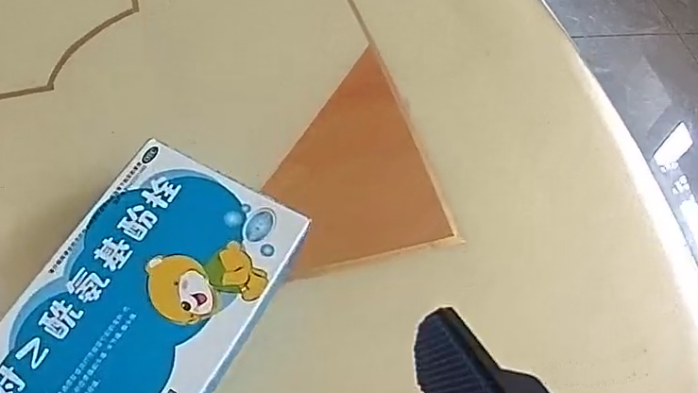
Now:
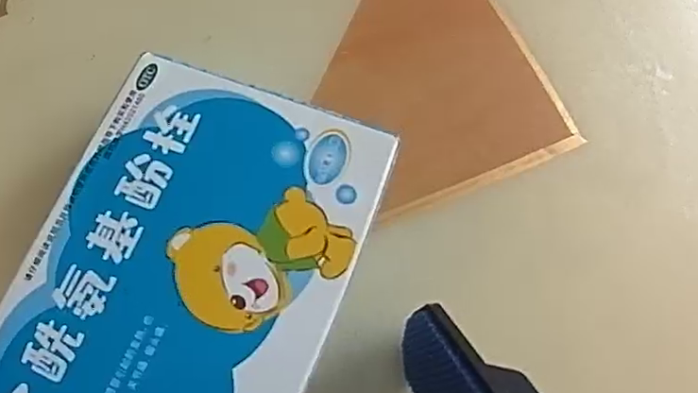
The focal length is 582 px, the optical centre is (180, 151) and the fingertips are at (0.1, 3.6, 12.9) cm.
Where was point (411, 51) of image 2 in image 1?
[339, 164]
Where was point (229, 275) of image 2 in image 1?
[183, 288]
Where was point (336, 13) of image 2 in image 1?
[291, 130]
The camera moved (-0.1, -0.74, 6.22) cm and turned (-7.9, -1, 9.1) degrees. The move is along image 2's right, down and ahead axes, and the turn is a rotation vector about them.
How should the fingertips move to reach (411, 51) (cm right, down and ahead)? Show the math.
Match in image 1: (339, 164)
Lens distortion: too large to triangulate
Depth ~ 14.6 cm
Right of the camera ~ 6.2 cm
Down from the camera ~ -2.7 cm
From the fingertips = (right, down, depth) - fingertips = (6.2, -2.7, 14.6) - (0.1, 3.6, 12.9) = (6.1, -6.3, 1.7) cm
Between the fingers? no
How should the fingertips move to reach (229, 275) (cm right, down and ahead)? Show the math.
Match in image 1: (183, 288)
Lens distortion: small
With the camera's turn undone = (183, 288) rotated by (7.9, 1, -9.1) degrees = (208, 203)
Parallax in y = 203 - 275 = -72 px
Pixels from centre = 203 - 151 = 52 px
Depth = (focal length * move down - pixels from centre * move ahead) / parallax = (582 * (-0.74) - 52 * 6.22) / (-72) = (-430.68 - 323.44) / (-72) = -754.12 / (-72) = 10.5 cm
Right of the camera = (x - centre x) * depth / focal length = (229 - 180) * 10.5 / 582 = 0.9 cm
Down from the camera = (y - centre y) * depth / focal length = (275 - 151) * 10.5 / 582 = 2.2 cm
From the fingertips = (right, down, depth) - fingertips = (0.9, 2.2, 10.5) - (0.1, 3.6, 12.9) = (0.8, -1.4, -2.4) cm
Between the fingers? no
